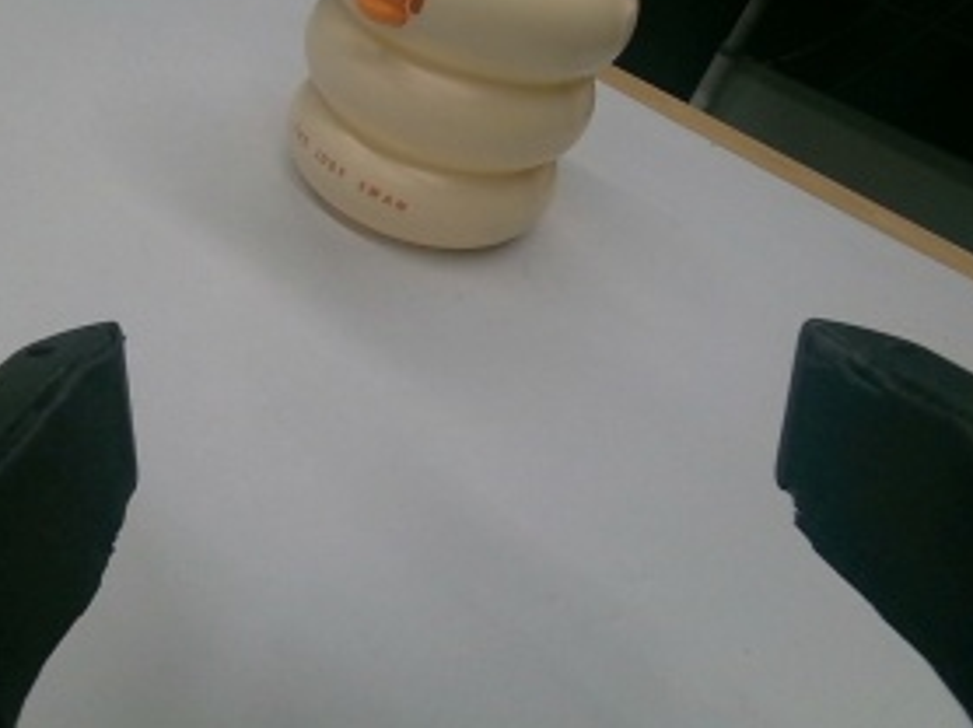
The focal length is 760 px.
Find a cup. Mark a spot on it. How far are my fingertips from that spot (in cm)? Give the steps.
Where the fingertips would meet: at (447, 352), depth ≈ 11.2 cm
Cup: at (463, 36), depth ≈ 21.4 cm
Ahead = object depth − fingertip depth = 21.4 − 11.2 = 10.2 cm
Right of the fingertips ≈ 1.3 cm
Down from the fingertips ≈ -8.3 cm
Distance = √(ahead² + right² + down²) = √(10.2² + 1.3² + (-8.3)²) = 13.2 cm
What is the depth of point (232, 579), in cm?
16.1
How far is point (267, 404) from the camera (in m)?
0.20
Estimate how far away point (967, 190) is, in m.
1.48
